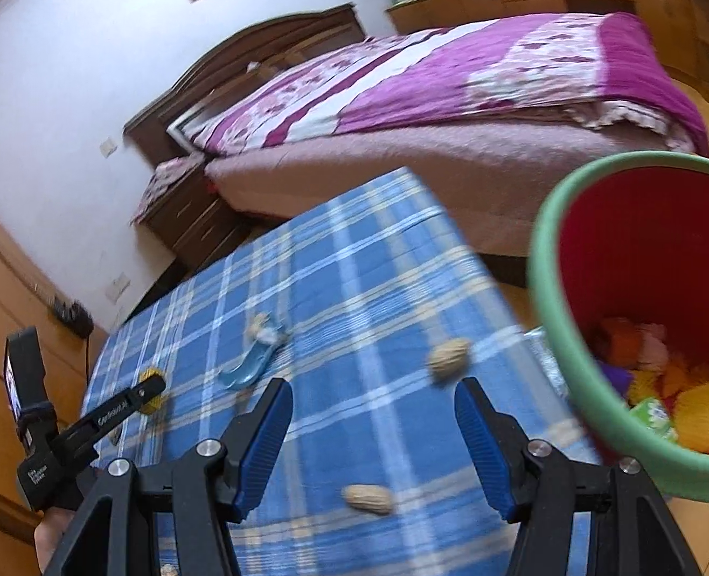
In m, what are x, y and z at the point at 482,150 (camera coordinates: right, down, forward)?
(0.239, -0.263, 0.554)

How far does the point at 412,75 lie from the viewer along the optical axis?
0.875 metres

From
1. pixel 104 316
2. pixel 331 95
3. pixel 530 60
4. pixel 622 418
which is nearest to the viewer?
pixel 622 418

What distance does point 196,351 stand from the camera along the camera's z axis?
0.310 m

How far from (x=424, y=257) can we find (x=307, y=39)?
2569 millimetres

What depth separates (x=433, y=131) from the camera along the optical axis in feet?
2.108

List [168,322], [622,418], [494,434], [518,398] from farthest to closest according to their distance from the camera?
[168,322]
[518,398]
[622,418]
[494,434]

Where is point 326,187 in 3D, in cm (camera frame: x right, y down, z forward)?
(-8.5, -30.3, 96.4)

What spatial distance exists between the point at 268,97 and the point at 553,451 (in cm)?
200.6

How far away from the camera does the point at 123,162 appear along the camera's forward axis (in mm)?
1477

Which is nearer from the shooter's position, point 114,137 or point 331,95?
point 331,95

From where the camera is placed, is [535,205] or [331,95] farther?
[331,95]

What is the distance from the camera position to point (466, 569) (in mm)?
104

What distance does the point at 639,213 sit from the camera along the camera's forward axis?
0.199 m

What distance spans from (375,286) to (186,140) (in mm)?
1851

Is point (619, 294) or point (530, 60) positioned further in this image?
point (530, 60)

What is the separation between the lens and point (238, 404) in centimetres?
23.8

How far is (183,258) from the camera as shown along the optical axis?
1583mm

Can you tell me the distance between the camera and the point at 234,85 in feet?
5.632

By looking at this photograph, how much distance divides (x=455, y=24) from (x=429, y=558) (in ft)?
10.830

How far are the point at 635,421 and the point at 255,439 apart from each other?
15.3 centimetres

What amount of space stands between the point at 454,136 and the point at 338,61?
5.313 feet

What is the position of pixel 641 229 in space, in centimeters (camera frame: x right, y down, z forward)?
(25.3, -5.6, 20.7)
